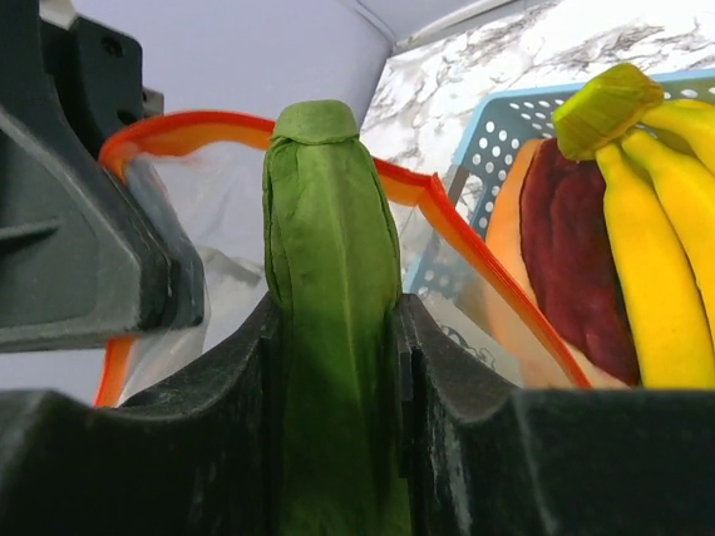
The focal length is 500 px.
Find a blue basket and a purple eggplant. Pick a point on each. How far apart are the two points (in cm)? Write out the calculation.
Blue basket: pixel (497, 143), depth: about 41.4 cm
Purple eggplant: pixel (578, 262), depth: about 30.2 cm
Offset across the image: about 9.7 cm
Depth offset = 41.4 - 30.2 = 11.2 cm
Distance = sqrt(offset across the image^2 + depth offset^2) = sqrt(9.7^2 + 11.2^2) = 14.8 cm
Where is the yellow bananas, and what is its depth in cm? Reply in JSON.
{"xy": [698, 262], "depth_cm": 25.6}
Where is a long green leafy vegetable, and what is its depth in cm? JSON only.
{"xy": [321, 214], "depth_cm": 12.2}
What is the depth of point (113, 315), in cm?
8.4
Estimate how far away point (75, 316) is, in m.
0.092
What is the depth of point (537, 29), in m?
0.512
